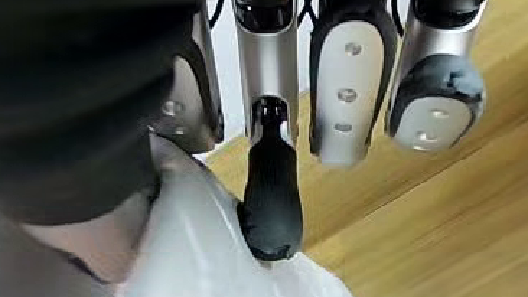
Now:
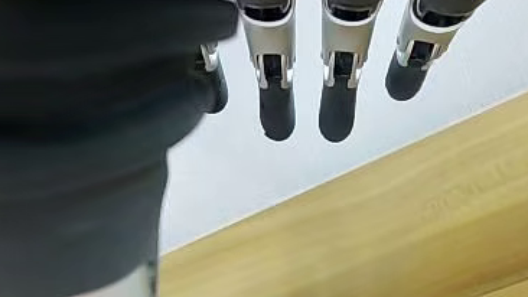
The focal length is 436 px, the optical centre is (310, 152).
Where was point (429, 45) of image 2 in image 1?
on the gripper
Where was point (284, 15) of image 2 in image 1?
on the gripper
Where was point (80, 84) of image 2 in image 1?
on the gripper
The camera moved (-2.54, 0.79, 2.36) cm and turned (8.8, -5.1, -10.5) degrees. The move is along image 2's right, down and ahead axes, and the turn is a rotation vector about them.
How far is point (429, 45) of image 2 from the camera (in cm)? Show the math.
In image 1: it moves with the camera, so can't triangulate
Depth ≈ 11.7 cm
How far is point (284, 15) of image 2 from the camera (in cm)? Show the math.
In image 1: it moves with the camera, so can't triangulate
Depth ≈ 10.7 cm
